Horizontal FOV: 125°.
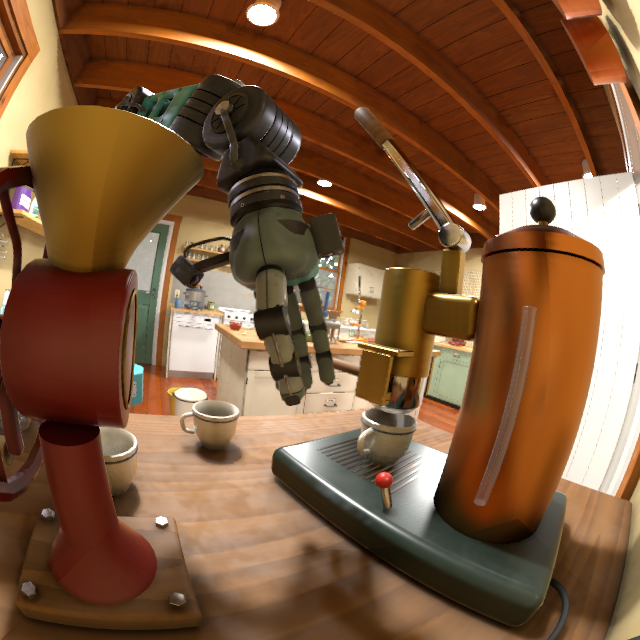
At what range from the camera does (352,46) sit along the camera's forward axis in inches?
48.98

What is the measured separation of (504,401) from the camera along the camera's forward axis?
17.0 cm

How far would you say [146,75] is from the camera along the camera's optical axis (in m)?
1.339

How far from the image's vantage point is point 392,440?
27.4 cm

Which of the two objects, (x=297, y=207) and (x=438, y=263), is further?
(x=438, y=263)

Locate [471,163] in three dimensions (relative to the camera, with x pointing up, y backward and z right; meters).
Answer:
(1.513, -2.296, 1.464)

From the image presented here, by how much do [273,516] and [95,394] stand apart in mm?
208

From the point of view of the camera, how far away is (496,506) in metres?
0.157

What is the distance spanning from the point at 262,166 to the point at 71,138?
0.145 m

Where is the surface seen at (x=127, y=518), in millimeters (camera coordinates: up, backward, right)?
(-155, -157, -150)

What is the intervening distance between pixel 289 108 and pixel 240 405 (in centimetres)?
230.2

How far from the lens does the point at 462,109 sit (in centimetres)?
161.6

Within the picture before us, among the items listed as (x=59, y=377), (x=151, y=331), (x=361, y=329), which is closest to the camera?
(x=59, y=377)

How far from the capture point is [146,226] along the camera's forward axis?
135 mm

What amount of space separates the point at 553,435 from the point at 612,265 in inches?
55.53

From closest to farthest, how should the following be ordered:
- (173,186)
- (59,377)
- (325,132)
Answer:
(59,377) < (173,186) < (325,132)

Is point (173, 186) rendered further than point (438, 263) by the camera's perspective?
No

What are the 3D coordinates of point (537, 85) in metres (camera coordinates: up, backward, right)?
(1.505, -1.072, 1.396)

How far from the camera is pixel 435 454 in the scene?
32.4 cm

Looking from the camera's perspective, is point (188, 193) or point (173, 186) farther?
point (188, 193)

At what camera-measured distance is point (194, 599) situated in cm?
10.7

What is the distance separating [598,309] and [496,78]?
6.809 ft

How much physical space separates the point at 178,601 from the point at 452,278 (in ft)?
1.076
